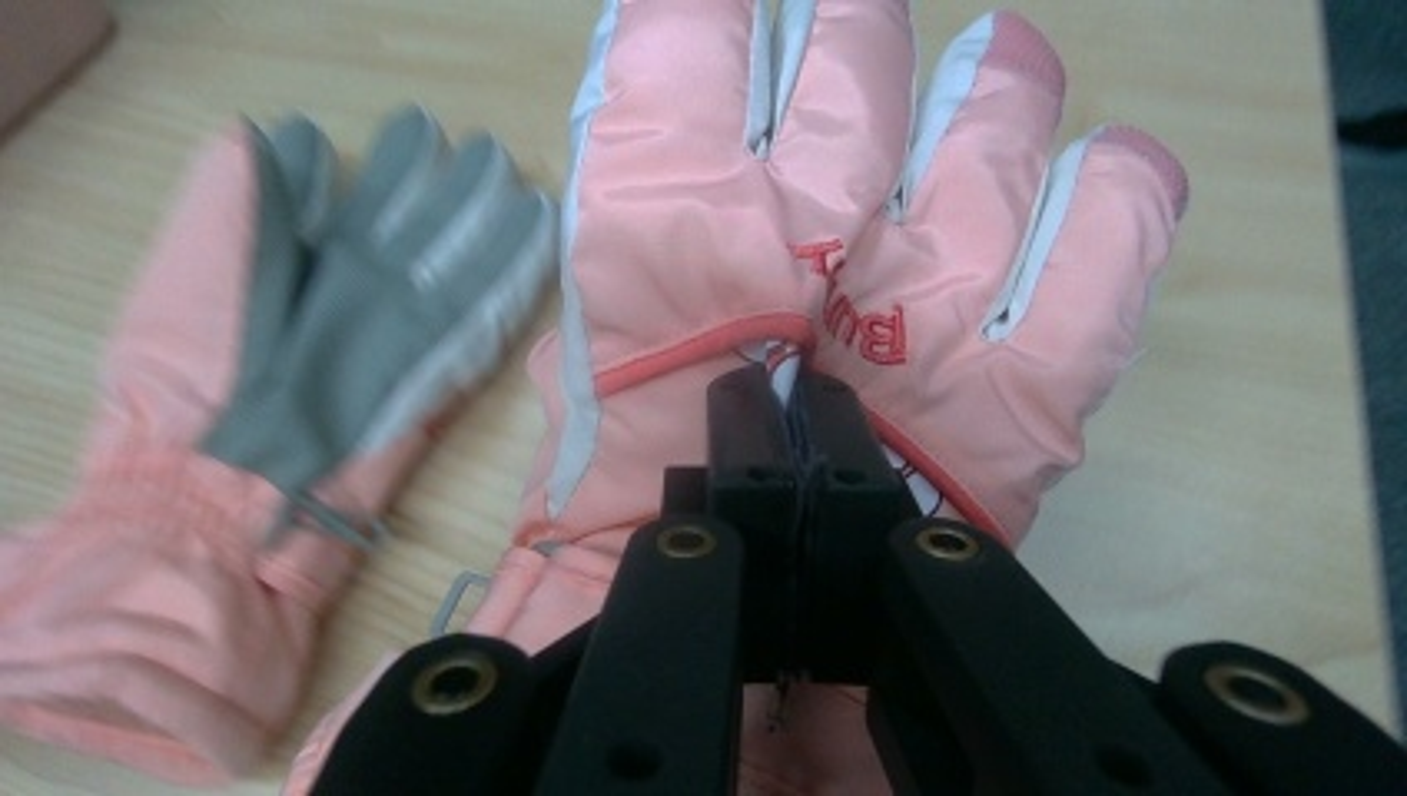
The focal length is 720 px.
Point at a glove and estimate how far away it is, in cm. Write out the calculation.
Position in the image: (320, 316)
Edges: (99, 756), (425, 114)
Size in pixels = sqrt((425 - 99)^2 + (756 - 114)^2) = 720 px
Actual size: about 21.0 cm
Distance = focal length * actual size / size in pixels = 720 * 21.0 / 720 = 21.0 cm
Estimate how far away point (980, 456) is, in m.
0.124
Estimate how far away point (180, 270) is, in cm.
20.2
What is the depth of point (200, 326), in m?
0.199
